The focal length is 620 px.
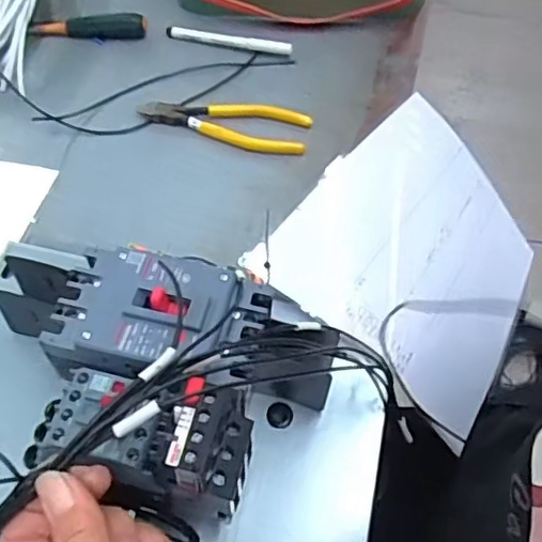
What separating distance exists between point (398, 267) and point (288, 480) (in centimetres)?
18.9

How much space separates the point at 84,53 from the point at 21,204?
214 millimetres

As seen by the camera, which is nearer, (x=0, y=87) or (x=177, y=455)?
(x=177, y=455)

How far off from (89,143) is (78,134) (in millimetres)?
16

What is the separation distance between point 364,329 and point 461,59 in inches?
54.13

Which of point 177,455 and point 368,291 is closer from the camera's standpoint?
point 177,455

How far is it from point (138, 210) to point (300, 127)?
0.17 metres

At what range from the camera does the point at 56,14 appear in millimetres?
661

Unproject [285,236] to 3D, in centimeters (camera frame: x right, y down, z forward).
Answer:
(1.1, -2.7, 48.5)

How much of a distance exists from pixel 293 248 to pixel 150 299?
0.14m

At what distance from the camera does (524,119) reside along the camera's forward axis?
5.434 feet

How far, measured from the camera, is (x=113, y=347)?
0.37 m

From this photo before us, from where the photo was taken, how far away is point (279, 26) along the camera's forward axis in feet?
2.19

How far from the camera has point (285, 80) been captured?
0.62m

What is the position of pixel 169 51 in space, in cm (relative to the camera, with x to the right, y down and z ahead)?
(-11.0, -23.6, 65.6)

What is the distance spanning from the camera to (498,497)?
0.39 metres

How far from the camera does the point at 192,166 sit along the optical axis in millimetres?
561

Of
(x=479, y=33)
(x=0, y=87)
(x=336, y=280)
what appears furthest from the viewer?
(x=479, y=33)

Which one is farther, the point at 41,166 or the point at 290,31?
the point at 290,31

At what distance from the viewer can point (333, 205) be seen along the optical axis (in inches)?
19.98

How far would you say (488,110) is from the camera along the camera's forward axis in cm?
162.2

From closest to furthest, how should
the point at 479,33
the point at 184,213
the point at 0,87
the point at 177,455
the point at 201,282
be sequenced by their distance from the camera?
the point at 177,455 → the point at 201,282 → the point at 184,213 → the point at 0,87 → the point at 479,33

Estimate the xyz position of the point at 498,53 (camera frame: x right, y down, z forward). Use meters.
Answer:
(0.607, -0.583, 1.662)
